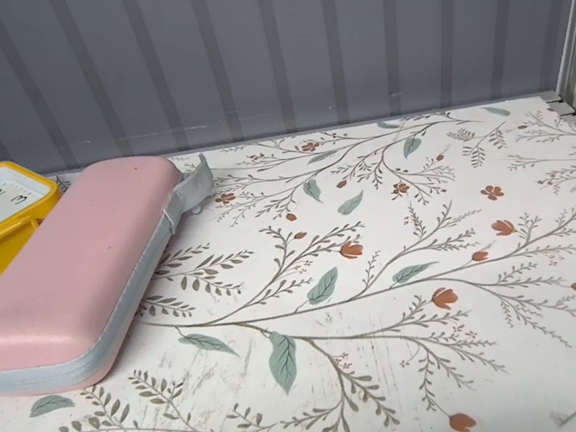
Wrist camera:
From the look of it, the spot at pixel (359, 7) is 43 centimetres from the camera.
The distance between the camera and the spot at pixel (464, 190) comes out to 34 centimetres.
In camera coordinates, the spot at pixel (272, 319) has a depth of 28 centimetres.
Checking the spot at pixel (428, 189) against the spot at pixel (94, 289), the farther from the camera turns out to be the spot at pixel (428, 189).
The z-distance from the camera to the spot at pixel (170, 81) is 48 centimetres.
